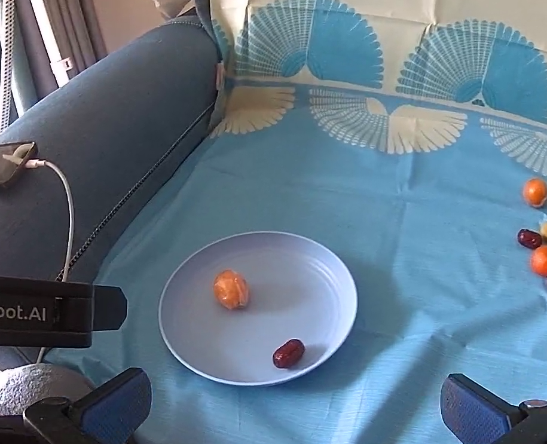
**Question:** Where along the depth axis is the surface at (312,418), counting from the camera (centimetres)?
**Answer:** around 35.7 centimetres

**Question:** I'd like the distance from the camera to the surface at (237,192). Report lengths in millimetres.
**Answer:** around 611 millimetres

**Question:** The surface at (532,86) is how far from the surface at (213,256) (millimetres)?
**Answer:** around 585 millimetres

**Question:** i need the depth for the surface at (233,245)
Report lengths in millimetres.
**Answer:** around 507 millimetres

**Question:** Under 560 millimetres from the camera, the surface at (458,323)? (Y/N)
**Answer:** Y

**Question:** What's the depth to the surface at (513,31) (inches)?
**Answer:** around 24.0 inches

